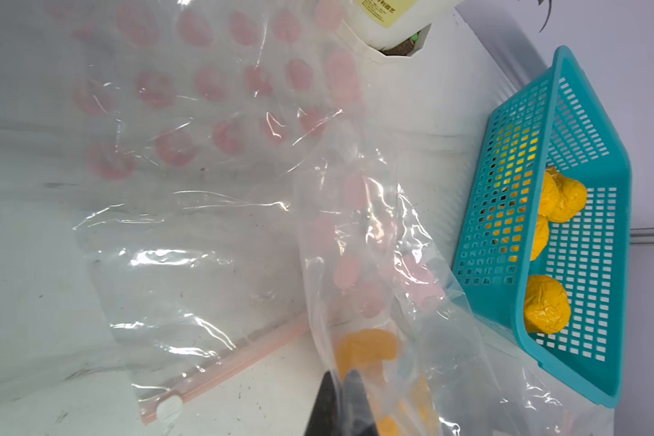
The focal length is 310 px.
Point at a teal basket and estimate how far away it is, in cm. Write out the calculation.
Pixel: (550, 126)
Opposite edges: (536, 360), (549, 69)
Apparent size = sqrt((549 - 536)^2 + (360 - 69)^2) = 291 px
Actual size: about 30.4 cm
Depth = focal length * actual size / apparent size = 310 * 30.4 / 291 = 32.4 cm
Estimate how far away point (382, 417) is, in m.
0.20
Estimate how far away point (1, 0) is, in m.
0.18
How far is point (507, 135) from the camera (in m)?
0.40
